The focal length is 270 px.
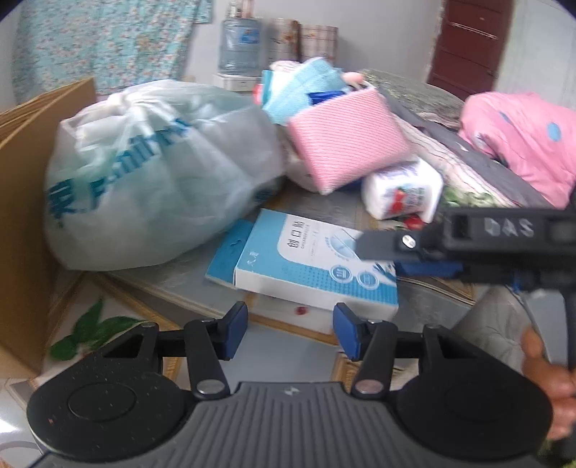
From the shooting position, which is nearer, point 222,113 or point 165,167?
point 165,167

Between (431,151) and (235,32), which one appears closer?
(431,151)

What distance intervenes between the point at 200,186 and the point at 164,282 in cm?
7.4

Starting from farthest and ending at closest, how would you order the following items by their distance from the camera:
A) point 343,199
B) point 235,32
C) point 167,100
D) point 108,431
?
point 235,32 → point 343,199 → point 167,100 → point 108,431

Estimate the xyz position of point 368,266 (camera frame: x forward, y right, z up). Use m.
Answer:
(0.176, 0.051, -0.014)

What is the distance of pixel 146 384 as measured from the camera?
0.182 ft

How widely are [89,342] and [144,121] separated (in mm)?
159

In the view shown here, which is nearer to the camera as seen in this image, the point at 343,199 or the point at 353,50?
the point at 343,199

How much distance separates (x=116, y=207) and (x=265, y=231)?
0.102 meters

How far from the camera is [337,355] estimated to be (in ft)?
0.528

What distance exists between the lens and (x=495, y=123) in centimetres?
44.0

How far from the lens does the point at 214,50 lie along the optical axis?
1.386 metres

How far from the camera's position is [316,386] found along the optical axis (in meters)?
0.061

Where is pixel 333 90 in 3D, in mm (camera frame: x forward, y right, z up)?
(305, 54, 201)

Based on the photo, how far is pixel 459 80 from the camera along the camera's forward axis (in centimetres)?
181.9

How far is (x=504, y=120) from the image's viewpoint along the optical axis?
438 mm

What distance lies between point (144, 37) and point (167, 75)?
0.331 m

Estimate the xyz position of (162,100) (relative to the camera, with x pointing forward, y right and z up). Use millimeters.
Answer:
(180, -106, 118)

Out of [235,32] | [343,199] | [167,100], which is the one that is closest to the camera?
[167,100]

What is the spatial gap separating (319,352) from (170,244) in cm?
12.2

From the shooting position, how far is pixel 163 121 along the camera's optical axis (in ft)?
0.551

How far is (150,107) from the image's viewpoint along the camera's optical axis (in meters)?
0.171

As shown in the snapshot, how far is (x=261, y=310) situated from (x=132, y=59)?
1.830 meters
